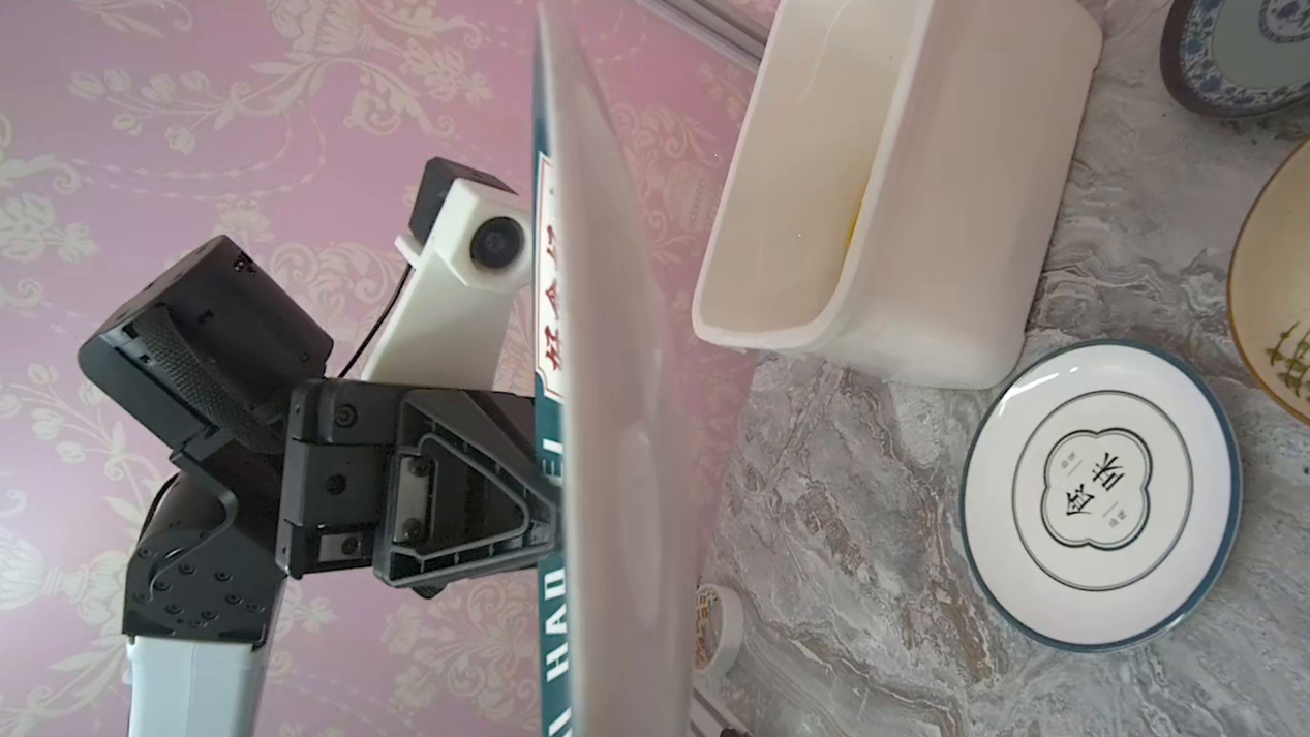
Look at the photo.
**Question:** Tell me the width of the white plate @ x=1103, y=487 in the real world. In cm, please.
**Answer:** Just about 17.3 cm.

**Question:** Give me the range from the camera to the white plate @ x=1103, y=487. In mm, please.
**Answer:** The depth is 430 mm.

